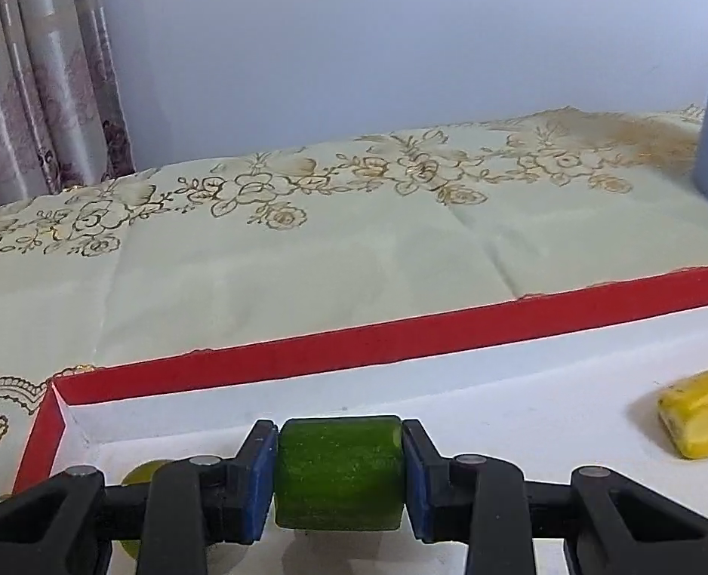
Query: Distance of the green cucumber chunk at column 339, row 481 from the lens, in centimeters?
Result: 13.3 cm.
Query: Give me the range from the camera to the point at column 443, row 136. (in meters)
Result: 0.464 m.
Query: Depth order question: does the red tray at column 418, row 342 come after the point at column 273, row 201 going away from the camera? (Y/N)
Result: N.
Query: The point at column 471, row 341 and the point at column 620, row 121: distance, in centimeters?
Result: 39.5 cm.
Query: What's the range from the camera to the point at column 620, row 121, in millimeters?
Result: 491 mm.
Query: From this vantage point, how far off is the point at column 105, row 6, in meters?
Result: 0.958 m.
